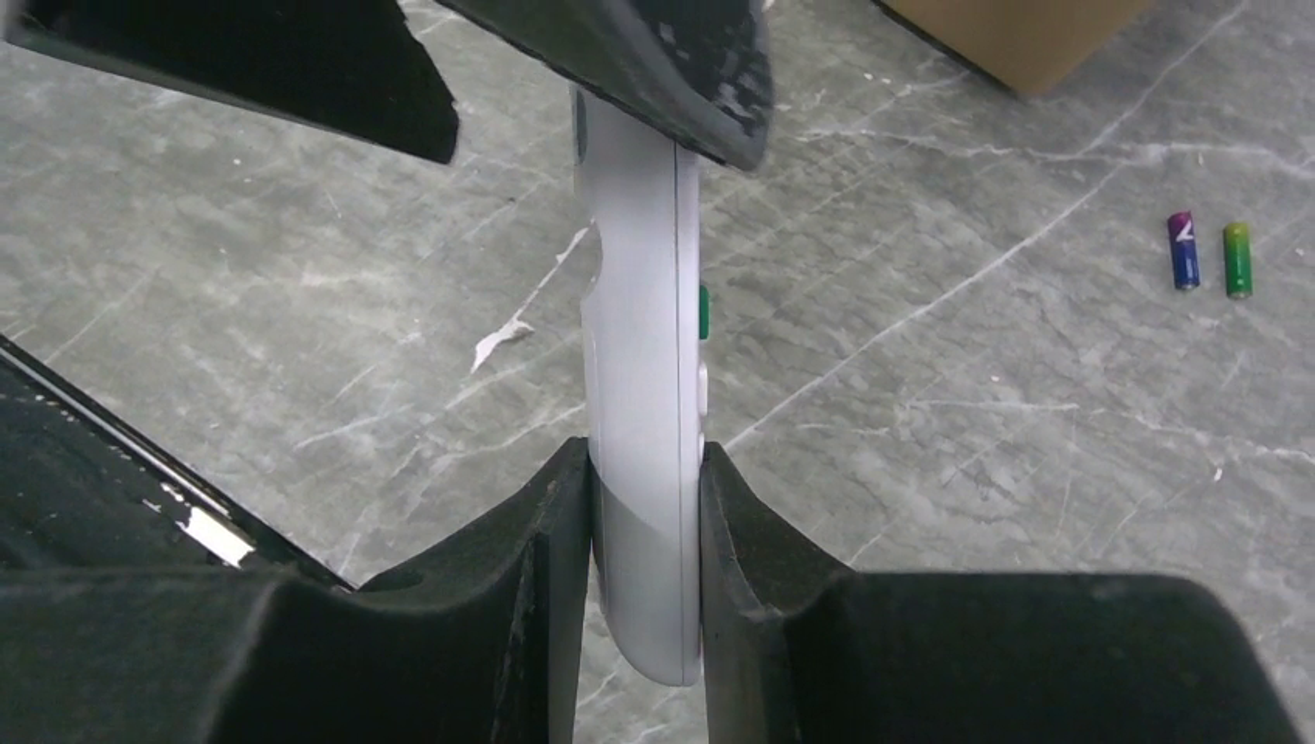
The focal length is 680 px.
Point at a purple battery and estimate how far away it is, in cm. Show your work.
Pixel: (1180, 223)
Edge pixels: (1179, 213), (1188, 289)
Apparent span = sqrt((1188 - 1179)**2 + (289 - 213)**2) = 77 px
Real span ~ 4.3 cm
Distance from the camera = focal length * real span / apparent span = 680 * 4.3 / 77 = 38.0 cm
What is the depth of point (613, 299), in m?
0.11
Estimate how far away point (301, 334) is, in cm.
29.9
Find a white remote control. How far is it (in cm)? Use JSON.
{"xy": [636, 171], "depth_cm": 10.4}
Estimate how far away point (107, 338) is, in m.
0.29
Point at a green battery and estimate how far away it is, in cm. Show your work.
Pixel: (1235, 233)
Edge pixels: (1236, 222), (1240, 298)
Apparent span = sqrt((1240 - 1236)**2 + (298 - 222)**2) = 76 px
Real span ~ 4.4 cm
Distance from the camera = focal length * real span / apparent span = 680 * 4.4 / 76 = 39.4 cm
